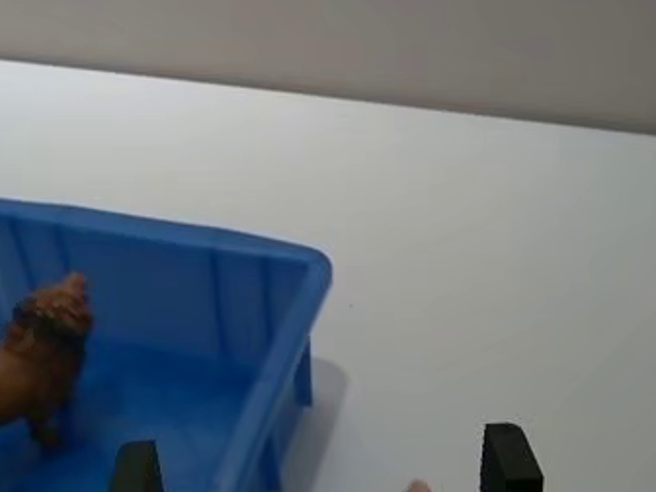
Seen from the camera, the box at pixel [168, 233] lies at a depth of 32 cm.
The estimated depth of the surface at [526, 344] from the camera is 38 cm.
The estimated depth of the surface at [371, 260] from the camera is 42 cm.
